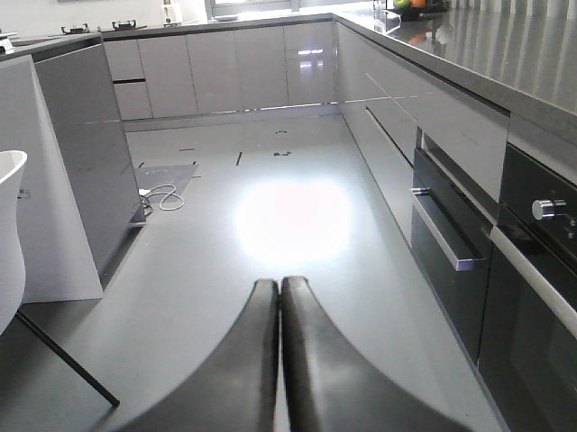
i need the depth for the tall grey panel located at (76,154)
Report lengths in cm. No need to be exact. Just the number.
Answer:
159
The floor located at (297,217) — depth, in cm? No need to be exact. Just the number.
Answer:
217
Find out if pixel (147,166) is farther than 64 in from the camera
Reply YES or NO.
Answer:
YES
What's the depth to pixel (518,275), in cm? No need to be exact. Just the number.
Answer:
83
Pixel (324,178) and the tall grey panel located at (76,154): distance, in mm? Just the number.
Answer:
1391
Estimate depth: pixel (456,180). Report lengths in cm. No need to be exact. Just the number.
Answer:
111
